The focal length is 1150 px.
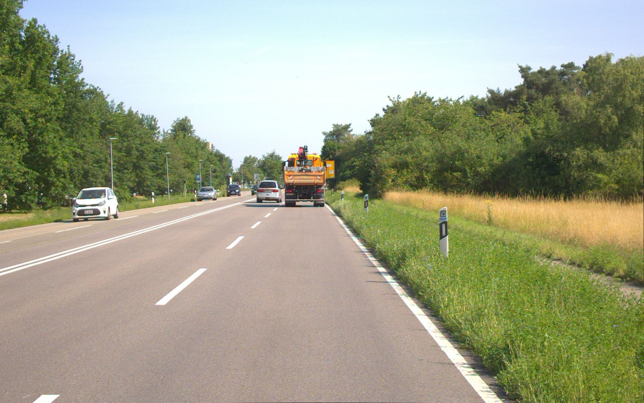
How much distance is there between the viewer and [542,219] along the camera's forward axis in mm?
31291

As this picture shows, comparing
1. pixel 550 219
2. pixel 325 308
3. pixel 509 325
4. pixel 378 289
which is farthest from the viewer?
pixel 550 219

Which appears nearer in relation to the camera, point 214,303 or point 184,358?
point 184,358

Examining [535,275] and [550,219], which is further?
[550,219]

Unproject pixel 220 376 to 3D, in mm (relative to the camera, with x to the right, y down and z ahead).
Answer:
(-802, 1430, 9236)

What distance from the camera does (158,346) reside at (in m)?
11.0

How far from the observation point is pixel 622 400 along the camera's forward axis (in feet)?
22.4

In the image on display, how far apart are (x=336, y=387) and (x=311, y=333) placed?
3.22 meters

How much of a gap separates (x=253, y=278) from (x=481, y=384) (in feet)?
31.6

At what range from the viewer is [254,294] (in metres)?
15.8

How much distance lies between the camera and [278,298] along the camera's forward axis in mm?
15338

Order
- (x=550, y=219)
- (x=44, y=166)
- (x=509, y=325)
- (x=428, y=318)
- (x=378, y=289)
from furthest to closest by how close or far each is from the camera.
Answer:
(x=44, y=166), (x=550, y=219), (x=378, y=289), (x=428, y=318), (x=509, y=325)

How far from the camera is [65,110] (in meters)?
76.7

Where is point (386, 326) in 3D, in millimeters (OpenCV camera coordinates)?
(722, 1388, 12421)

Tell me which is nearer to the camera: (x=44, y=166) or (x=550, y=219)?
(x=550, y=219)

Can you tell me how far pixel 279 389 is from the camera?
8638 mm

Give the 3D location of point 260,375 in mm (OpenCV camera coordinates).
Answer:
(-476, 1428, 9274)

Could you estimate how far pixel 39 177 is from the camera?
7429 centimetres

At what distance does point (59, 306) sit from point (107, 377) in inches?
208

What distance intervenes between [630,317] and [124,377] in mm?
4976

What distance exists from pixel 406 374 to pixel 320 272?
10.3 m

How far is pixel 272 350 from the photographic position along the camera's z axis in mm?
10622

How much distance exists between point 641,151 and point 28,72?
41215 mm
